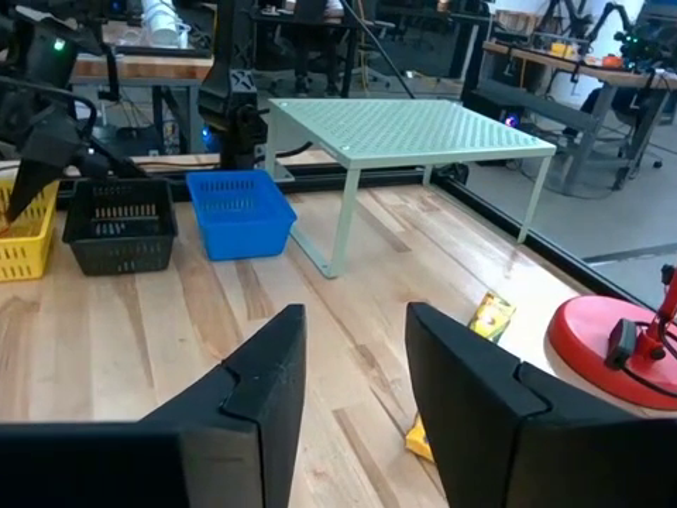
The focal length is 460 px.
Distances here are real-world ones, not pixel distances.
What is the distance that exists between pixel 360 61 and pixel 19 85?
4.65 metres

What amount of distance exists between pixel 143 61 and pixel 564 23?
338.2cm

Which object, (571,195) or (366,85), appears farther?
(366,85)

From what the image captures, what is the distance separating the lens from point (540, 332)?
1.680ft

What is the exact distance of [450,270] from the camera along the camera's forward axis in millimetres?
600

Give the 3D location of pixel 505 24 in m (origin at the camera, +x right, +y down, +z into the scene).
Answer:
(1.343, -1.845, 3.713)

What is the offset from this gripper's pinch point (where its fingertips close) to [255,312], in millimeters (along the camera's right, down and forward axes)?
(-92, 43, 365)

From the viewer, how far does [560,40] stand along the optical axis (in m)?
3.47

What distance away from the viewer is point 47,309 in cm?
43.2

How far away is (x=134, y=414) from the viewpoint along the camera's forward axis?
35.1 centimetres

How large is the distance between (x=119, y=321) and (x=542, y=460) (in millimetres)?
446

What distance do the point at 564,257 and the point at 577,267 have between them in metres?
0.02

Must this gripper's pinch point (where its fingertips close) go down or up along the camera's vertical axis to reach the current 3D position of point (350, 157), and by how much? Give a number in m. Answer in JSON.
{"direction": "up", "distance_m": 0.114}

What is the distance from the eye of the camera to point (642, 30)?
313.1 cm

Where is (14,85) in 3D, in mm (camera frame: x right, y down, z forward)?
(-294, -153, 402)

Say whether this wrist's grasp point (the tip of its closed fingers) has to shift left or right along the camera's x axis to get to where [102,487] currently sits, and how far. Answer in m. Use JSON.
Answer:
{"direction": "left", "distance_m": 0.025}

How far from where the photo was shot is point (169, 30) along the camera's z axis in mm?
1592

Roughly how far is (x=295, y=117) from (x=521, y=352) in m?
0.37

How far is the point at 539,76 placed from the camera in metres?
3.57

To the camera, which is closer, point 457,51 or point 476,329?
point 476,329

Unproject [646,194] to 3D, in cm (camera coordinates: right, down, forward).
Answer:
(221.1, -43.1, 335.5)

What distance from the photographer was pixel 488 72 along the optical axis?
3727 millimetres

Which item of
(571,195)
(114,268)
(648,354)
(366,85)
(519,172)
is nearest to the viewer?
(648,354)

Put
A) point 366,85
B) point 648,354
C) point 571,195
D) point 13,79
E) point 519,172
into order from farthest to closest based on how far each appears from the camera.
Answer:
point 366,85, point 519,172, point 571,195, point 648,354, point 13,79

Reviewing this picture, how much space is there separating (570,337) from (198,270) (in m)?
0.40

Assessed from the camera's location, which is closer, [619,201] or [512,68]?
[619,201]

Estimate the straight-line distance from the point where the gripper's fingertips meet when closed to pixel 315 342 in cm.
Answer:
34.8
